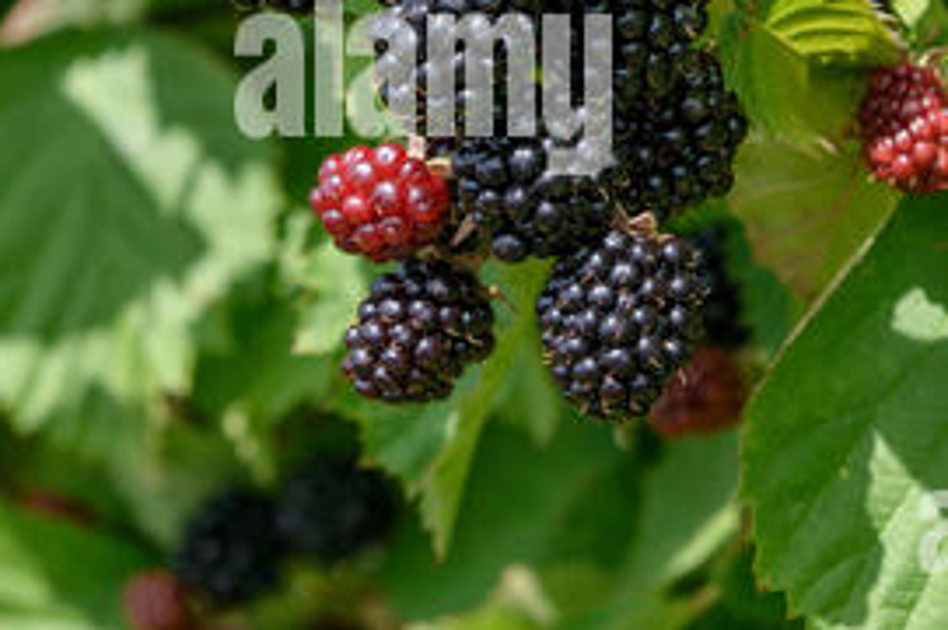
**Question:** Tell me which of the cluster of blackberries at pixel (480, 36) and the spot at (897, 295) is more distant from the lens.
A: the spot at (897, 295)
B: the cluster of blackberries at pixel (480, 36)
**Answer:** A

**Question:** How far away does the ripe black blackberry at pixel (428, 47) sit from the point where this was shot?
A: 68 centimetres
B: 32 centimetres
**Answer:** B

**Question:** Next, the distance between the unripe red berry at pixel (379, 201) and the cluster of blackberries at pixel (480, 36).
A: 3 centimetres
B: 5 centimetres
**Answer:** A

